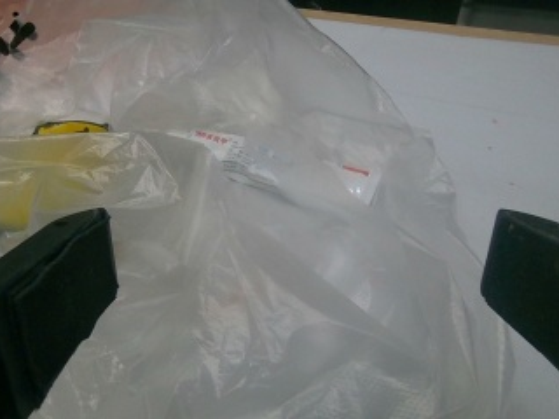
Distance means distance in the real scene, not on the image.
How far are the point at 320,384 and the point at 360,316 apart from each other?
1.24 inches

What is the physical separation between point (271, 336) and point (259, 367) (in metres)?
0.013

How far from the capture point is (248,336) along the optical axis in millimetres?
146

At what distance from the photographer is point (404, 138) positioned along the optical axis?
0.832 feet

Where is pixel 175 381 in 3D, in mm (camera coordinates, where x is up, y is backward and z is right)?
(-61, -133, -37)

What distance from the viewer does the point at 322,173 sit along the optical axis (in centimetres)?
21.9

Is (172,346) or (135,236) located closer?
(172,346)

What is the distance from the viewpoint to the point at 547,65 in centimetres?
33.1

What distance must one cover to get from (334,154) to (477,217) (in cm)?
8.9

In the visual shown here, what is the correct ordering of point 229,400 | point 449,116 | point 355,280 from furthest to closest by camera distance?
1. point 449,116
2. point 355,280
3. point 229,400

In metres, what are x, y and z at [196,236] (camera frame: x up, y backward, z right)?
(-0.013, -0.188, -0.041)

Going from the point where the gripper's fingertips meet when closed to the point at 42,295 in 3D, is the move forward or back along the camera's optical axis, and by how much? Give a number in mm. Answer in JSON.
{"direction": "back", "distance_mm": 51}

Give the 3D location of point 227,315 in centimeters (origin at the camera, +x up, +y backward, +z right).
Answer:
(-4.3, -15.3, -2.1)

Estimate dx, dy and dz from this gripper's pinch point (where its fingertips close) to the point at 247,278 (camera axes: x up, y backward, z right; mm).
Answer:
(-24, -54, -19)

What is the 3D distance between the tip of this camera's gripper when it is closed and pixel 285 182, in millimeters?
103

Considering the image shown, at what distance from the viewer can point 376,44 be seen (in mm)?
389

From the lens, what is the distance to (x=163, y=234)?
191 millimetres

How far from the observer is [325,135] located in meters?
0.257

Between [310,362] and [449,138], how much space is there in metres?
0.186

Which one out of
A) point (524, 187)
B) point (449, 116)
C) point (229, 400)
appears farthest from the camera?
point (449, 116)

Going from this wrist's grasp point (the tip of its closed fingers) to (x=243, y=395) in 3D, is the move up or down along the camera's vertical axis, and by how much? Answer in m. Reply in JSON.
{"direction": "down", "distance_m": 0.059}

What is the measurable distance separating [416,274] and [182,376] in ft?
0.345

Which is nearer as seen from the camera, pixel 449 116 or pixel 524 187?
pixel 524 187

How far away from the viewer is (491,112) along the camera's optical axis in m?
0.277

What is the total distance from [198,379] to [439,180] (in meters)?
0.166

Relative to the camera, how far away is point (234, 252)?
0.583ft

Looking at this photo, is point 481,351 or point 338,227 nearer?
point 481,351
